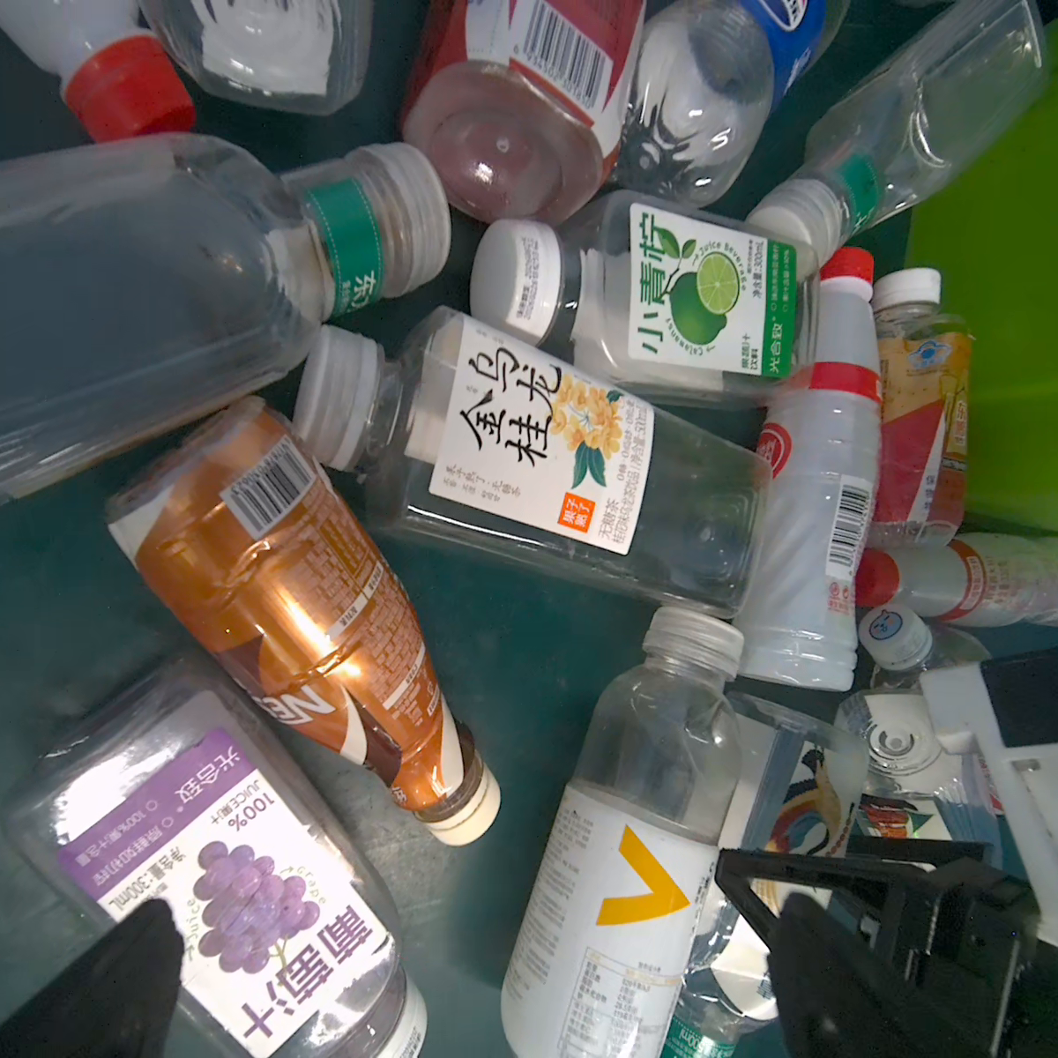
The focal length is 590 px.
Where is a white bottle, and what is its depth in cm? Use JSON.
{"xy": [817, 446], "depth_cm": 26.7}
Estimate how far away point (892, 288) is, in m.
0.296
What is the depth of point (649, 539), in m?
0.219
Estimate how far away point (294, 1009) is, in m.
0.188
